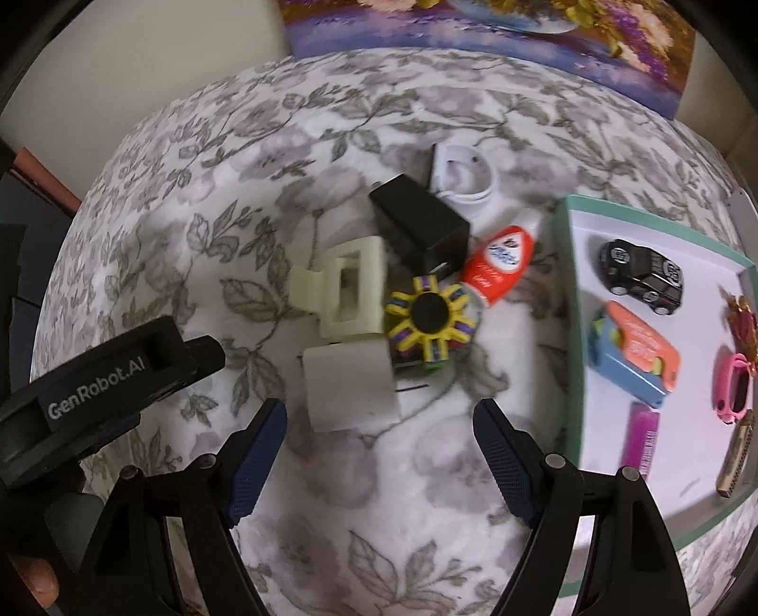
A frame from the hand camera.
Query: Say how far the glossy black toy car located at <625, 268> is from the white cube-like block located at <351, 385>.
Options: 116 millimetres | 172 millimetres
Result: 172 millimetres
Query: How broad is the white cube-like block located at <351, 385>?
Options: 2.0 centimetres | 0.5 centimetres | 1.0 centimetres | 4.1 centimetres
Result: 4.1 centimetres
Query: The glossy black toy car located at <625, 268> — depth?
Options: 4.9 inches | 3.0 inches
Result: 4.9 inches
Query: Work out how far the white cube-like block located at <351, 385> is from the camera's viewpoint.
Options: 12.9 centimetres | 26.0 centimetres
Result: 12.9 centimetres
